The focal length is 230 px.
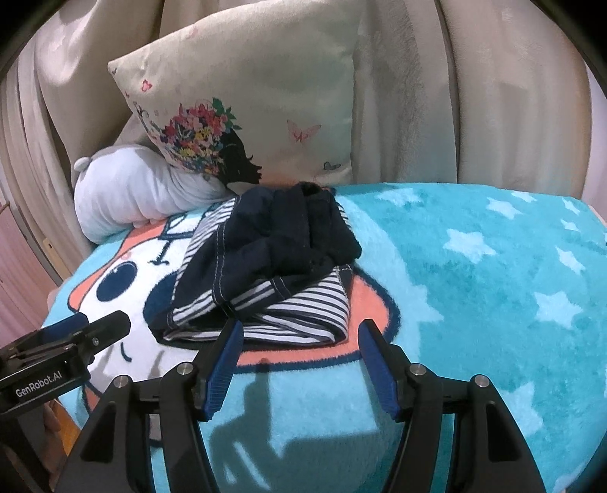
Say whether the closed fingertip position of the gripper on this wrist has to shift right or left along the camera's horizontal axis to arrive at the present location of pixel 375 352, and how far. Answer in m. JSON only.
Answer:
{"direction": "right", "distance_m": 0.031}

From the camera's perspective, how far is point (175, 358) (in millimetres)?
164

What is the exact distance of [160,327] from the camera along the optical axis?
0.531 ft

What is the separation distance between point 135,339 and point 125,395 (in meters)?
0.179

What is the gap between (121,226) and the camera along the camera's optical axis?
1.345 feet

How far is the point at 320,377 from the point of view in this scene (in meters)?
0.136

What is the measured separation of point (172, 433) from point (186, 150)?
1.118ft

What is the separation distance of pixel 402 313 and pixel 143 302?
277 millimetres

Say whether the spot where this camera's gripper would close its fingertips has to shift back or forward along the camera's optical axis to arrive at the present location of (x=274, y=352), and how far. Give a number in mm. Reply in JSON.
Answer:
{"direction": "forward", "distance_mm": 28}

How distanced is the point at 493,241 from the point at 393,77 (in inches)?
9.39

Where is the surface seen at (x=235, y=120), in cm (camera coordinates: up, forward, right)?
(16.6, 23.2, -7.7)

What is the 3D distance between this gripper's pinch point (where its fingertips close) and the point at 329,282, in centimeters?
5.0

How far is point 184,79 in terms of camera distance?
18.6 cm

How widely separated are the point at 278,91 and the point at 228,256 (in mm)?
188

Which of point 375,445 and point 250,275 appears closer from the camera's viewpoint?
point 375,445

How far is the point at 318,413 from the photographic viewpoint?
4.63 inches

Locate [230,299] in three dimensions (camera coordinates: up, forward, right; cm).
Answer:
(-2.6, 15.0, -4.7)

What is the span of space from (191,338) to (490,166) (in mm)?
454

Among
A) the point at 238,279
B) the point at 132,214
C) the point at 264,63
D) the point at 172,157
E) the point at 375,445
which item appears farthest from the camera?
the point at 132,214

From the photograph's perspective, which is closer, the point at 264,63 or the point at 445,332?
the point at 445,332

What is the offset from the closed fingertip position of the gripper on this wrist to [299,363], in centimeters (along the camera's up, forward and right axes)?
(-3.3, 1.8, -0.2)

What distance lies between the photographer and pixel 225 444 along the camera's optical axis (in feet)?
0.354

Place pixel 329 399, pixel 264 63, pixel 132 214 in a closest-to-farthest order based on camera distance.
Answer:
1. pixel 329 399
2. pixel 264 63
3. pixel 132 214

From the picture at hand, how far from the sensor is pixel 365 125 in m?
0.273

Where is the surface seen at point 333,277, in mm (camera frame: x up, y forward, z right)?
(-13, 174, 25)

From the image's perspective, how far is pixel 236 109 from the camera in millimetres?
221

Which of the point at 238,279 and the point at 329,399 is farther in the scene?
the point at 238,279
